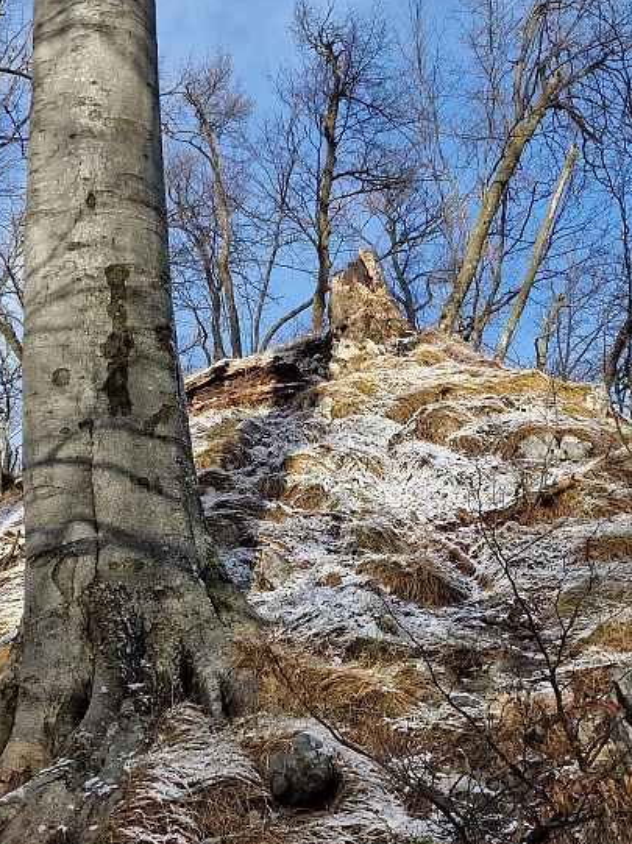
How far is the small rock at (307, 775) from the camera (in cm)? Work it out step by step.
Edge pixels: (303, 732), (303, 808)
True span ≈ 21.4 cm
Span in the image = 808 - 732 = 76 px
Focal length ≈ 800 px
Depth = focal length · true span / span in the image = 800 · 21.4 / 76 = 225.3 cm
